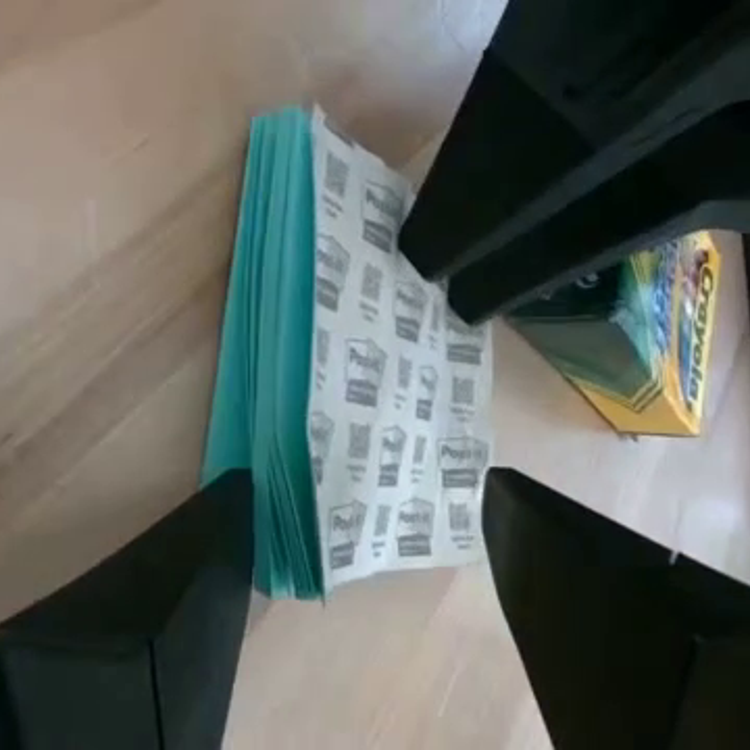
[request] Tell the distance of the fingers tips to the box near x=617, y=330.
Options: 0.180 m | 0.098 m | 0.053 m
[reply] 0.098 m
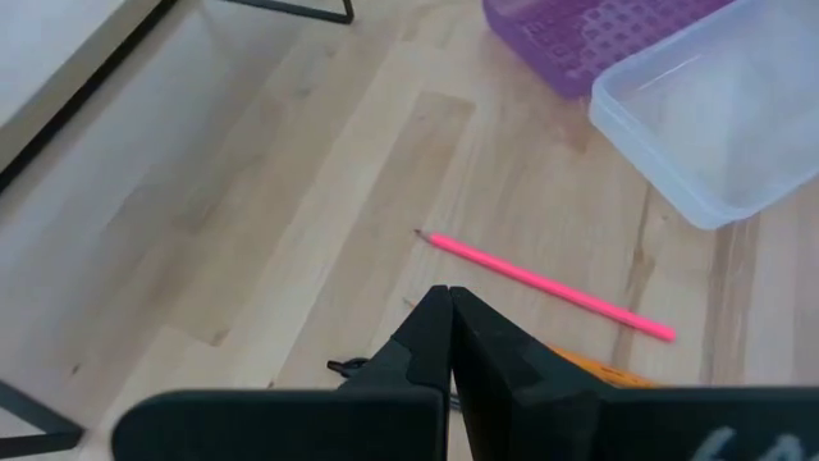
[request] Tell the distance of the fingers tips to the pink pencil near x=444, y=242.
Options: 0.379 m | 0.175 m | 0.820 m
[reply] 0.175 m
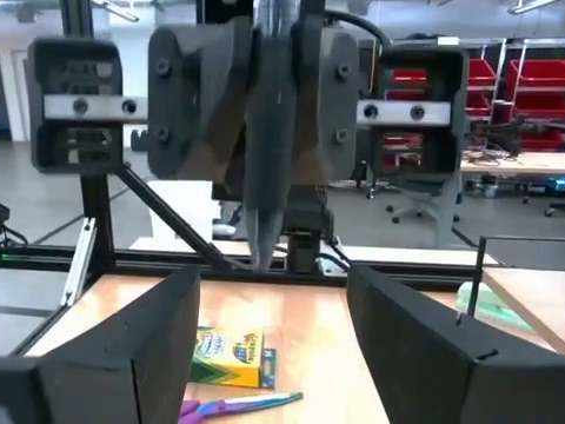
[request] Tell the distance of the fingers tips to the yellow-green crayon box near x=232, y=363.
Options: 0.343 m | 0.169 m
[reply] 0.343 m
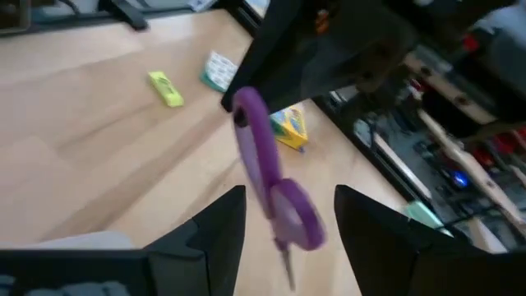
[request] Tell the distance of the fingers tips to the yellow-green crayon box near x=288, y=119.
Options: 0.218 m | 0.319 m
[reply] 0.319 m
